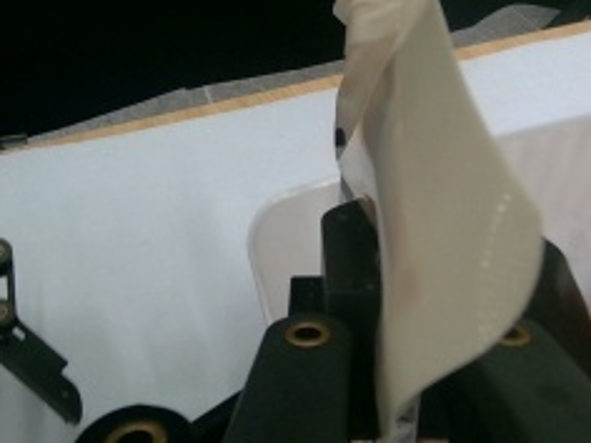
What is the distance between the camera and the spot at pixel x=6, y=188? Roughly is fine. ~36 centimeters
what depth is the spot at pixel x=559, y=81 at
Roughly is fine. ~39 centimeters
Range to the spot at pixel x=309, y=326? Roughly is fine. ~7 centimeters
